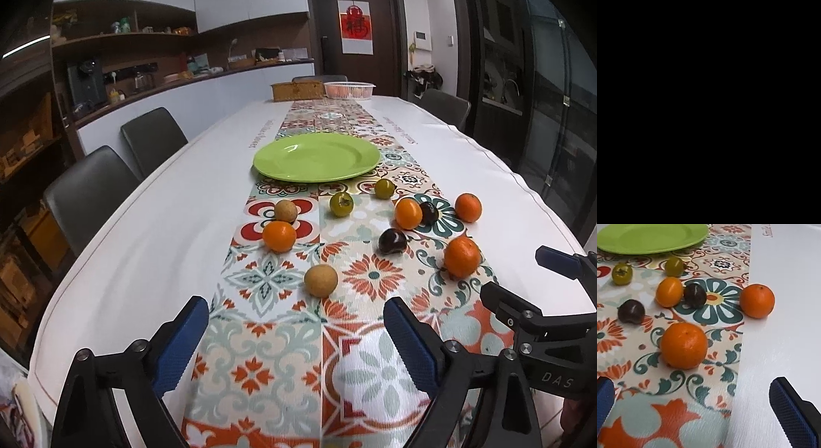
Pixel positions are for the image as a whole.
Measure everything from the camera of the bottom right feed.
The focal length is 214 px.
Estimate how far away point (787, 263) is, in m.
0.343
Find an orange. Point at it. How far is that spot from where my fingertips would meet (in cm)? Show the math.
Where the fingertips would meet: pixel (694, 376), depth ≈ 12.9 cm
Orange: pixel (684, 345), depth ≈ 16.7 cm
Ahead = object depth - fingertip depth = 16.7 - 12.9 = 3.8 cm
Right of the fingertips ≈ -0.7 cm
Down from the fingertips ≈ -1.4 cm
Distance = √(ahead² + right² + down²) = √(3.8² + (-0.7)² + (-1.4)²) = 4.1 cm
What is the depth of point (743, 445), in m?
0.133
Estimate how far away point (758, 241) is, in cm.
40.7
